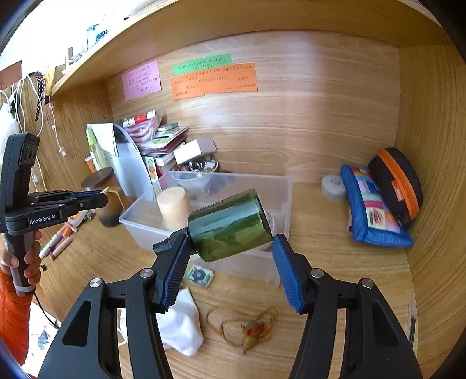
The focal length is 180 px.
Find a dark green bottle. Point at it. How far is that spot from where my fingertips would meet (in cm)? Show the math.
Where the fingertips would meet: at (231, 243), depth ≈ 12.9 cm
Dark green bottle: at (233, 225), depth ≈ 11.4 cm
Forward = object depth - fingertip depth = 11.4 - 12.9 = -1.5 cm
Right of the fingertips ≈ 0.1 cm
Down from the fingertips ≈ -1.6 cm
Total distance = √(forward² + right² + down²) = √((-1.5)² + 0.1² + (-1.6)²) = 2.2 cm
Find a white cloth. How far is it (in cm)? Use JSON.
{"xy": [178, 325], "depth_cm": 14.8}
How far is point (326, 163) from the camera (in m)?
0.357
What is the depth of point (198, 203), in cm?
38.6
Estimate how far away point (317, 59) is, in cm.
23.9
